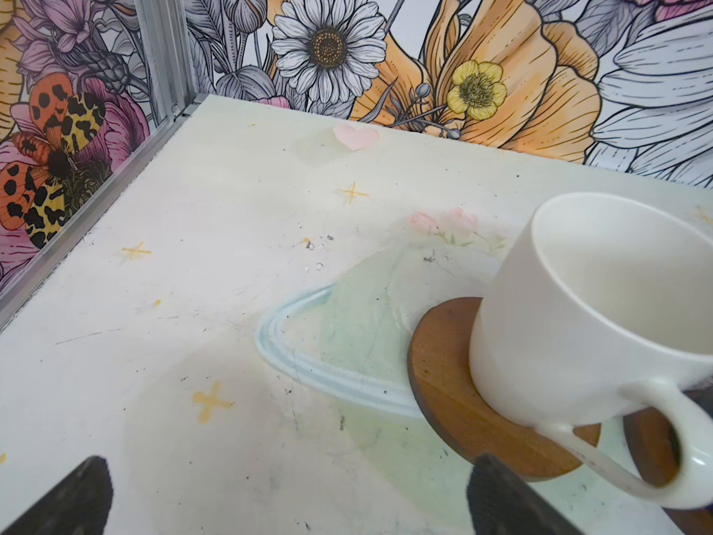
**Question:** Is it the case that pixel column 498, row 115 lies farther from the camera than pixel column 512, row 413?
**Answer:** yep

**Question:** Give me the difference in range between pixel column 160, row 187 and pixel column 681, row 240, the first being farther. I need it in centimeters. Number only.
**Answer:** 12.7

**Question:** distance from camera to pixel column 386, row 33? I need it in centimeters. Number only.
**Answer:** 40.2

